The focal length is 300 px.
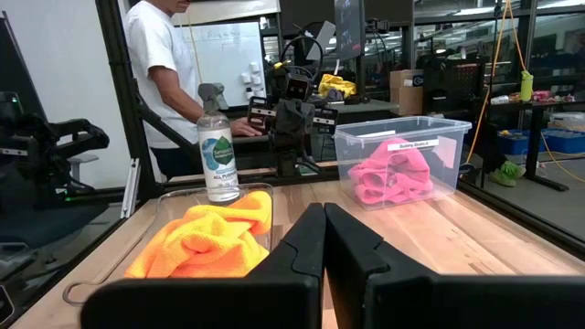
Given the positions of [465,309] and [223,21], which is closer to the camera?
[465,309]

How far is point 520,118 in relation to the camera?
3.393 metres

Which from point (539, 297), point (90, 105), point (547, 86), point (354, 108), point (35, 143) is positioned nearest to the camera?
point (539, 297)

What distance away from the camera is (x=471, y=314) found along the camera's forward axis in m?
0.036

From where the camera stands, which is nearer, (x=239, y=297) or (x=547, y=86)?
(x=239, y=297)

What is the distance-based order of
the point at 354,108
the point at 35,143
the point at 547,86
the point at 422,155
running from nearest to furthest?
the point at 422,155
the point at 35,143
the point at 354,108
the point at 547,86

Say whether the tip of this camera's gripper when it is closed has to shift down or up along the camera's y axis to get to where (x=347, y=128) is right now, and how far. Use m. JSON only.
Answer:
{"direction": "up", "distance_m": 0.097}

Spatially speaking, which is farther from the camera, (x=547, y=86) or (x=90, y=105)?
(x=547, y=86)

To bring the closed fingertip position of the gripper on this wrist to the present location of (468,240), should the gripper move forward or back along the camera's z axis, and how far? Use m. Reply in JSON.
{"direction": "forward", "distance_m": 0.347}

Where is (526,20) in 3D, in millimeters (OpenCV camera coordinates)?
(2246, -1427, 2897)

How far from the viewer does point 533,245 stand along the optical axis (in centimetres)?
42.8

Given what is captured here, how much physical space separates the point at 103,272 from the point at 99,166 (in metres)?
3.212

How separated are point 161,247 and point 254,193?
162mm

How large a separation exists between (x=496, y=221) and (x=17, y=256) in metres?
2.220

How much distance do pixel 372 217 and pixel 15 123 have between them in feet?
2.599

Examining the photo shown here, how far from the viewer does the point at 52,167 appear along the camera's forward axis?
0.725 meters

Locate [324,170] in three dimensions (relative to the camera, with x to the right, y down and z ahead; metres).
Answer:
(0.075, 0.013, 0.818)

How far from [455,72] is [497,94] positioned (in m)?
0.682

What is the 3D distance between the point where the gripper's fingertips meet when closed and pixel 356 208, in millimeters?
511

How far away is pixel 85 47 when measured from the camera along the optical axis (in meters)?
2.779

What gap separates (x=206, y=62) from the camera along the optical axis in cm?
341.6

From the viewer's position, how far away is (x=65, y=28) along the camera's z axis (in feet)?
8.720

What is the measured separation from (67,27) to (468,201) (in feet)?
11.321

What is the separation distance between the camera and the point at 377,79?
286.0cm

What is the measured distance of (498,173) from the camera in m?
2.998

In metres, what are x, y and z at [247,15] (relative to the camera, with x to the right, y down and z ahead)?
(-0.588, -1.757, 3.455)

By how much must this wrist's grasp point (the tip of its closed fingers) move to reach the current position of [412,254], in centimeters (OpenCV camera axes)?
(15.8, 11.2, 32.5)
